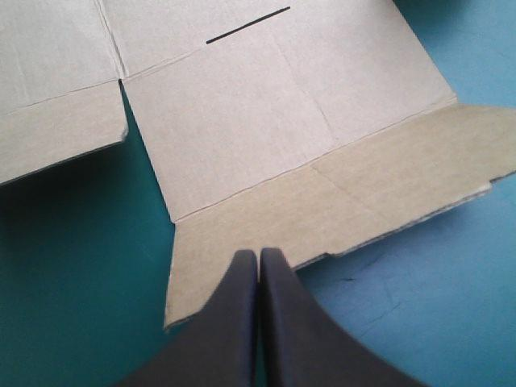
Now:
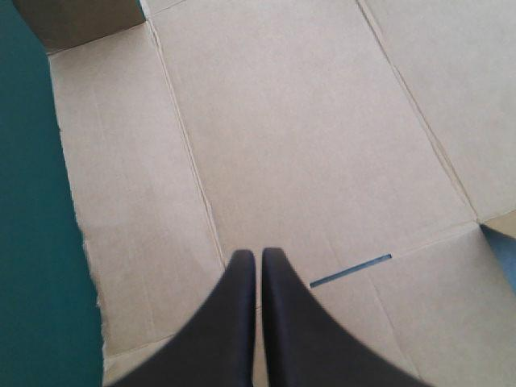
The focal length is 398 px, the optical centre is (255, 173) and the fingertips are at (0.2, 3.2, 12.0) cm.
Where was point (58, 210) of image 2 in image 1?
out of view
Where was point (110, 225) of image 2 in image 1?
out of view
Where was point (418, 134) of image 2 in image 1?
out of view
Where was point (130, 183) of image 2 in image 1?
out of view
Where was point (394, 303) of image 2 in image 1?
[292, 46]
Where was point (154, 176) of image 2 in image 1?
out of view
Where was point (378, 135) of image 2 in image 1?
out of view
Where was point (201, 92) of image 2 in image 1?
out of view
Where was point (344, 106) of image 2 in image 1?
out of view
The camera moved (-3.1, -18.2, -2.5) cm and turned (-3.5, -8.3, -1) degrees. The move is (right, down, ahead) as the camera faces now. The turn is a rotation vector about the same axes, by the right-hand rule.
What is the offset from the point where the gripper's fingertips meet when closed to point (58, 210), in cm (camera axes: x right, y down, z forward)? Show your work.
In image 1: out of view, so can't triangulate
Estimated depth ≈ 32.7 cm
Right of the camera ≈ -16.0 cm
Down from the camera ≈ 3.0 cm
Offset = (right, down, depth) − fingertips = (-16.0, 3.0, 32.7) − (0.2, 3.2, 12.0) = (-16.2, -0.2, 20.7) cm
Between the fingers? no
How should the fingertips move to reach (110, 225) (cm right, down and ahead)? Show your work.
In image 1: out of view, so can't triangulate
Estimated depth ≈ 32.8 cm
Right of the camera ≈ -11.8 cm
Down from the camera ≈ 4.2 cm
Offset = (right, down, depth) − fingertips = (-11.8, 4.2, 32.8) − (0.2, 3.2, 12.0) = (-12.0, 1.0, 20.8) cm
Between the fingers? no
